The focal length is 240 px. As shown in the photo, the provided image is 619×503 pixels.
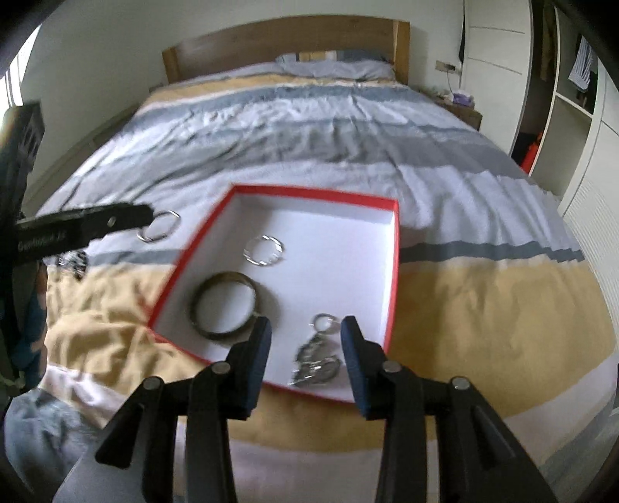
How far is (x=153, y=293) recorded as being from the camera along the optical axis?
22.9cm

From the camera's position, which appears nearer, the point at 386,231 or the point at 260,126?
the point at 386,231

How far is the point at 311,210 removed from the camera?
286 millimetres

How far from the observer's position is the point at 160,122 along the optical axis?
808 millimetres

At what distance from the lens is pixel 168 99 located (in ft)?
3.36

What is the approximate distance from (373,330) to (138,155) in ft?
2.54

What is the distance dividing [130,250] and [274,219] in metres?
0.22

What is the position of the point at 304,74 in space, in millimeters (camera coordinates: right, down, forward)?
(-13, -1094, 1085)

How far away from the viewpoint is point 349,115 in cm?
55.1

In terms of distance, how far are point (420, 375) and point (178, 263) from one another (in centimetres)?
24.8

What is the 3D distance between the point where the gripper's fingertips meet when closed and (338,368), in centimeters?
7.1

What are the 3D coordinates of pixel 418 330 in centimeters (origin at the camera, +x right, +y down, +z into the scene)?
(9.8, 6.1, 18.6)

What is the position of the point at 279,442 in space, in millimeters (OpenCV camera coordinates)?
(-20, 133, 136)

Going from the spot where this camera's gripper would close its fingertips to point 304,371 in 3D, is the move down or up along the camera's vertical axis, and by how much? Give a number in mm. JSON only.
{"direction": "down", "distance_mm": 52}

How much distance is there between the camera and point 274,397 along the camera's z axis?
6.28 inches

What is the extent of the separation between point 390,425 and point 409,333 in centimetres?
15.2

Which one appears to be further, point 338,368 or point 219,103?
point 219,103

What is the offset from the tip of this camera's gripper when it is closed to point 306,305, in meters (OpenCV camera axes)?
(-0.001, 0.005, 0.088)

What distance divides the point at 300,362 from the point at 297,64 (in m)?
1.60

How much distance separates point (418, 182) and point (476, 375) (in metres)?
0.28

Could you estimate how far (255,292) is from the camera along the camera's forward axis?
224 millimetres

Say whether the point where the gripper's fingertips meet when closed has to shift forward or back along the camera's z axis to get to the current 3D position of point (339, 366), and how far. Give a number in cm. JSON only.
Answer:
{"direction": "forward", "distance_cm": 4.6}

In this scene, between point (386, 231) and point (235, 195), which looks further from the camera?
point (235, 195)

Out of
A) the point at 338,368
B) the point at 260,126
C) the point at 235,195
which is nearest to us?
the point at 338,368

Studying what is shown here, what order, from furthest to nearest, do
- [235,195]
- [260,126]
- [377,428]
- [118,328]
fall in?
[260,126]
[235,195]
[118,328]
[377,428]

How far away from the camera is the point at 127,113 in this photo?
135.0 cm

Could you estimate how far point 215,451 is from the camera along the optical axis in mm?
41
